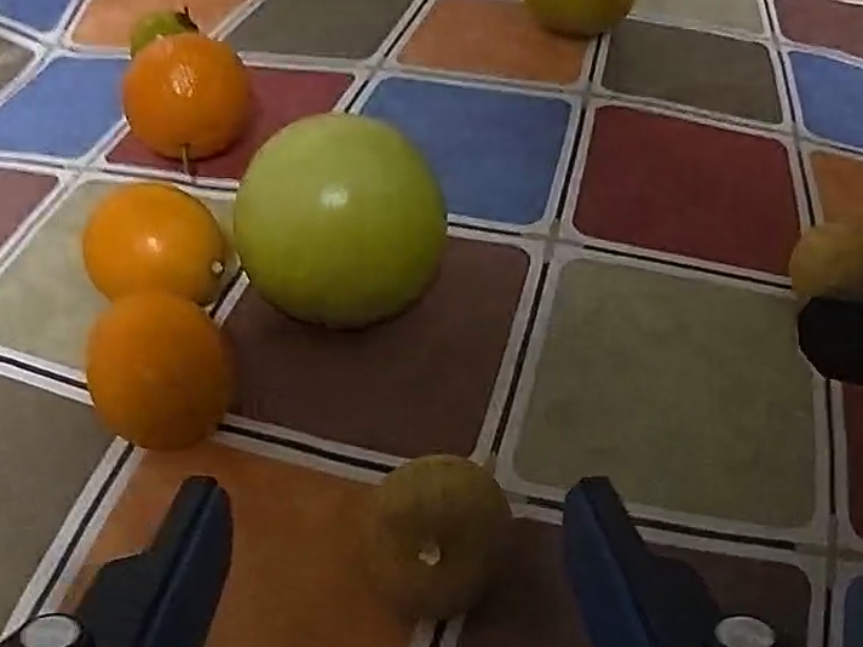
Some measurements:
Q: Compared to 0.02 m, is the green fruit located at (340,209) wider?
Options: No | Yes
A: Yes
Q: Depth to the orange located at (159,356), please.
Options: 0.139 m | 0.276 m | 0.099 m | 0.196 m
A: 0.139 m
